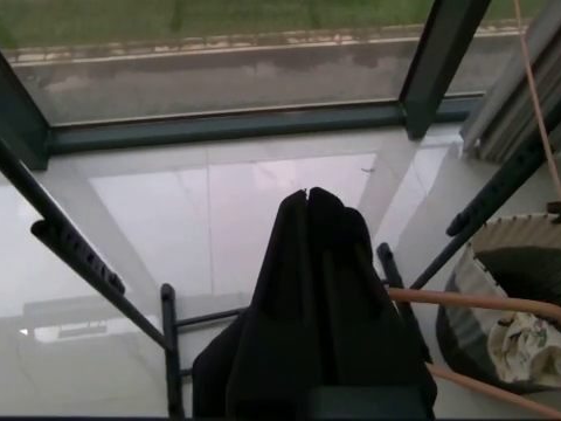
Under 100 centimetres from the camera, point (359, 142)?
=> no
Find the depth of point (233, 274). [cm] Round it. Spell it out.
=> one hundred twenty-two centimetres
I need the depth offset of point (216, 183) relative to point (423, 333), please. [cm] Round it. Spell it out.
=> twenty-four centimetres
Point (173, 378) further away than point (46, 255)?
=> no
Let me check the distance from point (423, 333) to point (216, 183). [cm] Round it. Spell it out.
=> eighty-five centimetres
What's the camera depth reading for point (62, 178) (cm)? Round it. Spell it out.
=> one hundred thirty-seven centimetres
